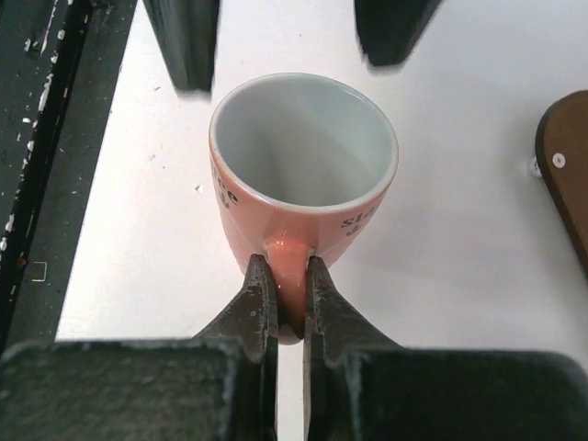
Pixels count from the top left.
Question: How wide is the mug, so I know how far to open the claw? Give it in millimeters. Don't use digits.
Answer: Fifty-nine millimetres

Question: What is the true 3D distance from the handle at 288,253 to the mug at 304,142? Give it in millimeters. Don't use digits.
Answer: Fifty-six millimetres

